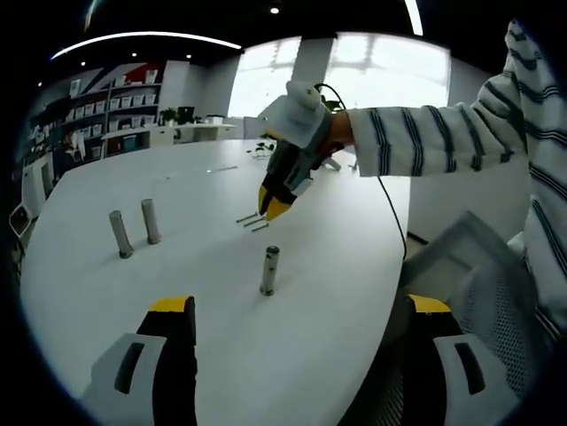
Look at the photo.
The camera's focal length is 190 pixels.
How much distance separates the camera from the lone pin at (x=269, y=269)? I need it in mm.
Answer: about 184 millimetres
Who is nearer to the camera, the spot at pixel (x=145, y=187) or the spot at pixel (x=161, y=235)?
Answer: the spot at pixel (x=161, y=235)
How far does the spot at pixel (x=157, y=169) lie from the point of view of this shot? I need it in mm.
Answer: about 476 millimetres
Give the depth of the spot at pixel (x=196, y=243) relative to the camera. I need it in mm.
Answer: about 248 millimetres
The spot at pixel (x=250, y=278) is how far from the camera? I need it in mm.
Answer: about 220 millimetres
What's nearer the camera in this picture, the spot at pixel (x=267, y=345) or the spot at pixel (x=258, y=89)?
Answer: the spot at pixel (x=267, y=345)
